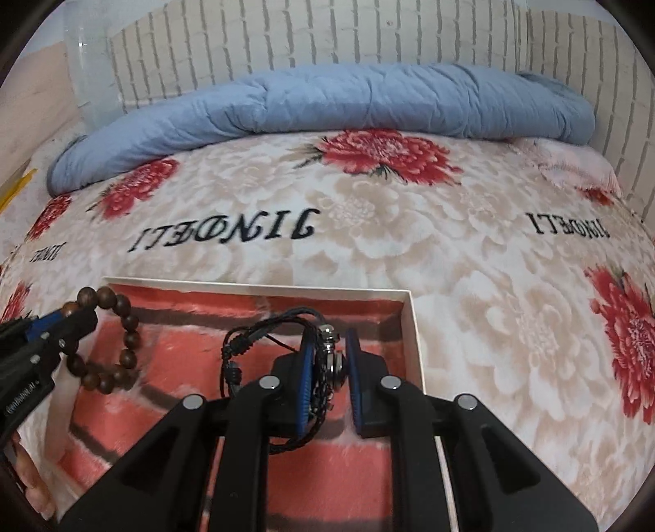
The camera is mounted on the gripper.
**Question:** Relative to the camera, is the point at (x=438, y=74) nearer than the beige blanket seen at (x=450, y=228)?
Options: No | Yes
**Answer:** No

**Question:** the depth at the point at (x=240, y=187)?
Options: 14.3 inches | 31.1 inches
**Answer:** 14.3 inches

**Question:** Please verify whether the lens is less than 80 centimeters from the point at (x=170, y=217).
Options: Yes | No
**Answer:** Yes

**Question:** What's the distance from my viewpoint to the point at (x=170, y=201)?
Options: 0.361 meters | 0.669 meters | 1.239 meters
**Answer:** 0.361 meters

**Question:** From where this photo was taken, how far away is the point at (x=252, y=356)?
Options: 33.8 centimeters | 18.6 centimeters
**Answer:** 18.6 centimeters

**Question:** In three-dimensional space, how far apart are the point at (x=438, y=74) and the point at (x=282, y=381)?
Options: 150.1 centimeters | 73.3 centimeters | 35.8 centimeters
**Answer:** 73.3 centimeters

